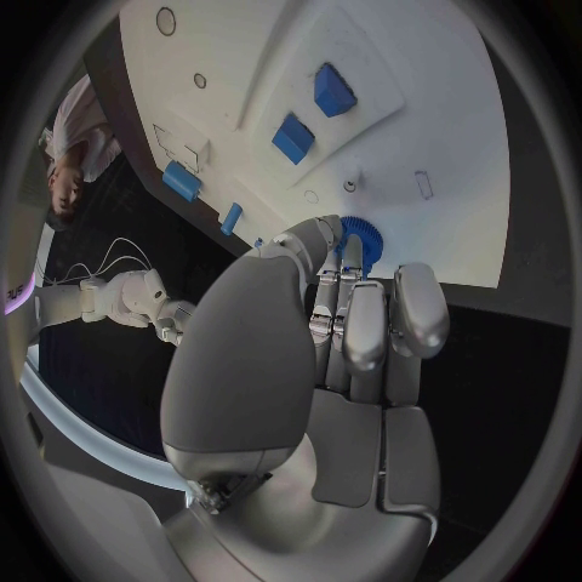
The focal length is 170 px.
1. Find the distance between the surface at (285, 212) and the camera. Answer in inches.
8.1 inches.
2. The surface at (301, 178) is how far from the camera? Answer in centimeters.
13.7 centimeters.
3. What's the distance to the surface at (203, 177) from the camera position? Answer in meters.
0.215 meters.
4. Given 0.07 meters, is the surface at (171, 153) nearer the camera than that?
Nope.
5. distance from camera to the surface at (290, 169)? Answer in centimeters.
13.1 centimeters.
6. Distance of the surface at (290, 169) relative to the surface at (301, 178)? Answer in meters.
0.012 meters.
